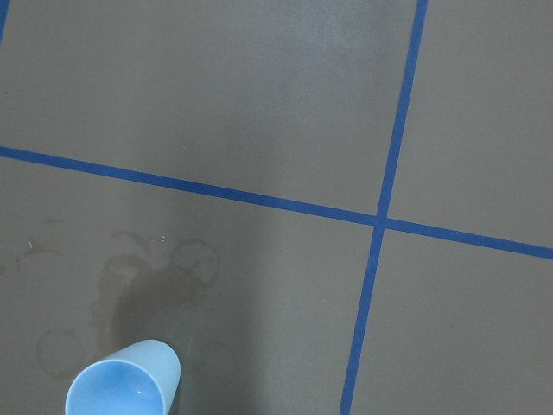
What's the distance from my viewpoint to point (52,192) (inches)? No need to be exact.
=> 15 inches.
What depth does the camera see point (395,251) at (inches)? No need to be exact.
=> 15 inches.
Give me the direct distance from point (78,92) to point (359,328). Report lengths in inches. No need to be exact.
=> 14 inches.
